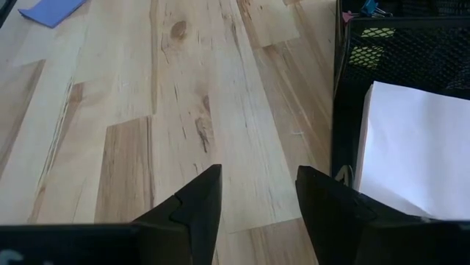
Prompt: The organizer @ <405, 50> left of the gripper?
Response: Nope.

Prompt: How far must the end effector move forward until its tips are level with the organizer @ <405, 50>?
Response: 4.4 cm.

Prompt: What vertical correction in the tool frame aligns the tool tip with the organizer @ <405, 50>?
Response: 5.2 cm up.

